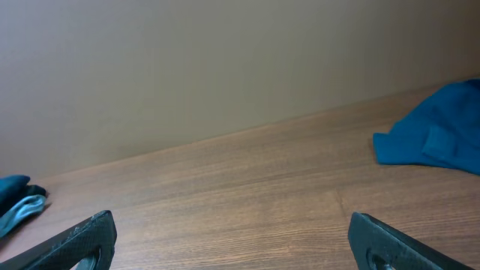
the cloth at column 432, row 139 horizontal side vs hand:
right
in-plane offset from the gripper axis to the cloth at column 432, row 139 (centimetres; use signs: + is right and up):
29, -9
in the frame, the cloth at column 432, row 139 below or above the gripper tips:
above
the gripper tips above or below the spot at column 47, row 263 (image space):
above
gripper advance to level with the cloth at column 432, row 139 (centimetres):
26
